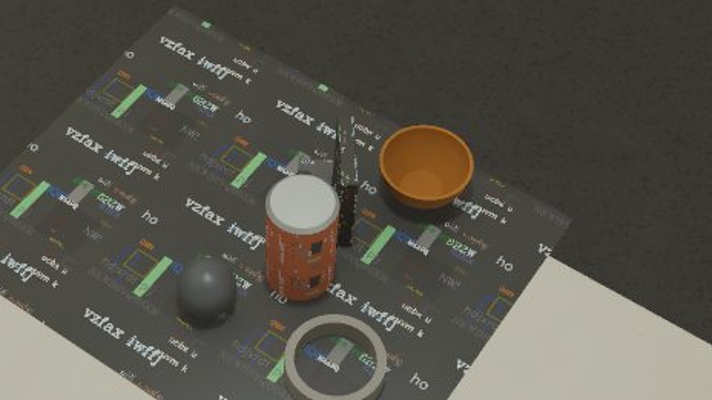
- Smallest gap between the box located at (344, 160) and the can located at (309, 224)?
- 1.5 cm
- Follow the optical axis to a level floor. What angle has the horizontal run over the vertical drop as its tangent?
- 36 deg
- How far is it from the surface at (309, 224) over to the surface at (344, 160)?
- 9.3 cm
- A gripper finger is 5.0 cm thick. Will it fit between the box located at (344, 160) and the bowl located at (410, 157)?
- nope
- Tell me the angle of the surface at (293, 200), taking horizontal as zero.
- 0 deg
